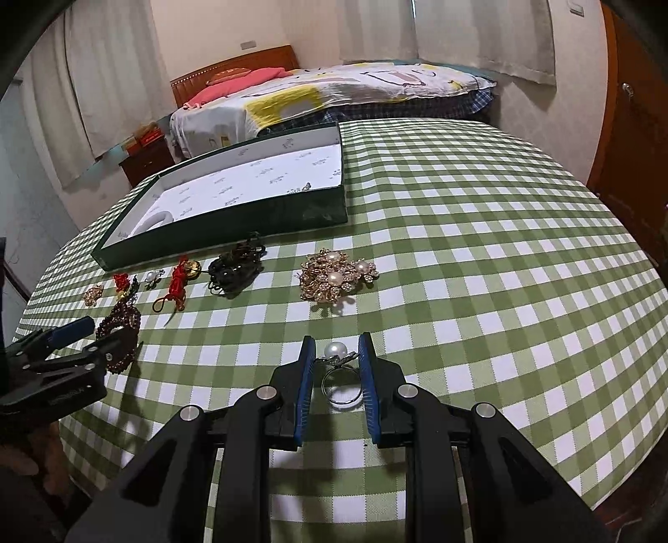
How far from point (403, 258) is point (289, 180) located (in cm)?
17.7

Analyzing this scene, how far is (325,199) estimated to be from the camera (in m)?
0.19

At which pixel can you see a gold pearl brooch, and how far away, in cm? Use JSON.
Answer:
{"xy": [336, 280], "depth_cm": 15.2}

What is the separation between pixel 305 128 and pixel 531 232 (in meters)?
0.31

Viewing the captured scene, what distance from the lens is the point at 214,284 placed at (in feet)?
0.60

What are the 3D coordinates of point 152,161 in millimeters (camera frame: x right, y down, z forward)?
(-1558, -996, 1567)

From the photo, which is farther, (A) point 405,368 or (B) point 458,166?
(B) point 458,166

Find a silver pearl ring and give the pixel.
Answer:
[340, 376]

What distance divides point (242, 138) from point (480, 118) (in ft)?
4.35

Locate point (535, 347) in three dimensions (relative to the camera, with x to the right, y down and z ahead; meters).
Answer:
(0.114, 0.039, 0.111)

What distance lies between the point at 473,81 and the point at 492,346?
148.2 cm

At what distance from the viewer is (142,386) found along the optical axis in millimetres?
129

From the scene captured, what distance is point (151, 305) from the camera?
0.18 meters

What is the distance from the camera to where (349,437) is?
0.10 metres

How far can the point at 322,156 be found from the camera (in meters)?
0.31

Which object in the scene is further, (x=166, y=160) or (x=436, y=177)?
(x=166, y=160)

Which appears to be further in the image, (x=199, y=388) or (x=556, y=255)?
(x=556, y=255)

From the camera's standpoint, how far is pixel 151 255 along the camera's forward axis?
0.727 feet

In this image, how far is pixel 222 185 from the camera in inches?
12.21
